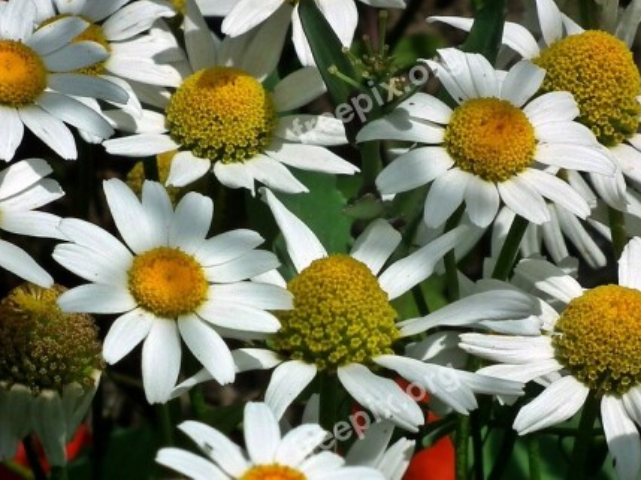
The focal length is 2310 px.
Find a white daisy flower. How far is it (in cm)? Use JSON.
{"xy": [368, 325], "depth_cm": 21.8}
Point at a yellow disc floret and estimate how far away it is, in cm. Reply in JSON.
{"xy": [336, 316], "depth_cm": 21.8}
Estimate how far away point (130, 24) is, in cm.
25.0
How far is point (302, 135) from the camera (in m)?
0.243
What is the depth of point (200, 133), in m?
0.240
